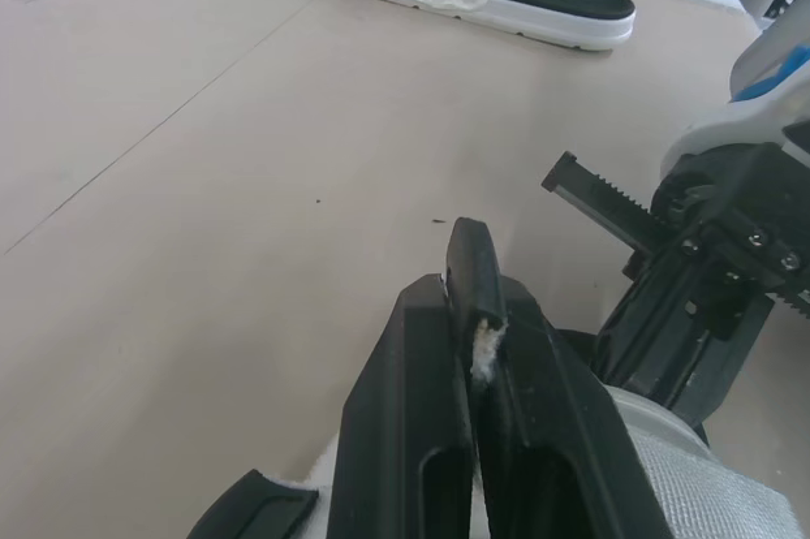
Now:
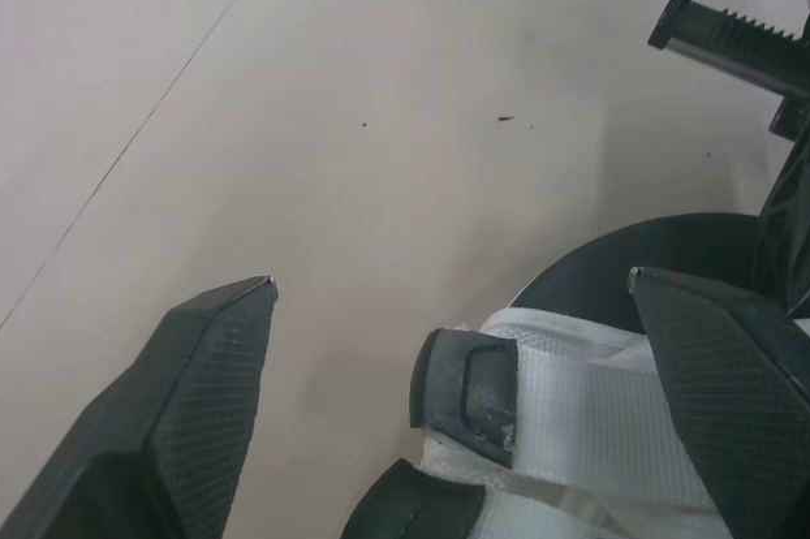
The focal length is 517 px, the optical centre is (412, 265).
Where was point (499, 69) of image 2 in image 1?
[438, 178]
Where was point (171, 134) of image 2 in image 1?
[140, 172]
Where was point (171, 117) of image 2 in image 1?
[144, 157]
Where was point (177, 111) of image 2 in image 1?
[151, 153]
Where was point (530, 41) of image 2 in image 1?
[470, 160]
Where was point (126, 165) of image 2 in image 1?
[92, 191]
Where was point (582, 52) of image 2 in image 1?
[509, 179]
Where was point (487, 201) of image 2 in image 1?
[402, 286]
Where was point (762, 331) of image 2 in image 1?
on the gripper
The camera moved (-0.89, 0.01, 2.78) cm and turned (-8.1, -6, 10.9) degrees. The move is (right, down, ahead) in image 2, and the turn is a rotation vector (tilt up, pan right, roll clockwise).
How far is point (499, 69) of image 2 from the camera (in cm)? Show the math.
Match in image 1: (438, 178)
Lens distortion: small
With the camera's turn undone = (438, 178) rotated by (8.1, 6, -10.9) degrees = (469, 91)
Shift in x = 469 - 499 = -30 px
Pixels from centre = 469 - 412 = 57 px
Depth = (focal length × move right - pixels from centre × move ahead) / shift = (517 × (-0.89) - 57 × 2.78) / (-30) = (-460.13 - 158.46) / (-30) = -618.59 / (-30) = 20.6 cm
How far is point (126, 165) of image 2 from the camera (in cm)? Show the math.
Match in image 1: (92, 191)
Lens distortion: small
With the camera's turn undone = (92, 191) rotated by (8.1, 6, -10.9) degrees = (142, 177)
Shift in x = 142 - 126 = 16 px
Pixels from centre = 142 - 412 = -270 px
Depth = (focal length × move right - pixels from centre × move ahead) / shift = (517 × (-0.89) - (-270) × 2.78) / 16 = (-460.13 - (-750.6)) / 16 = 290.47 / 16 = 18.2 cm
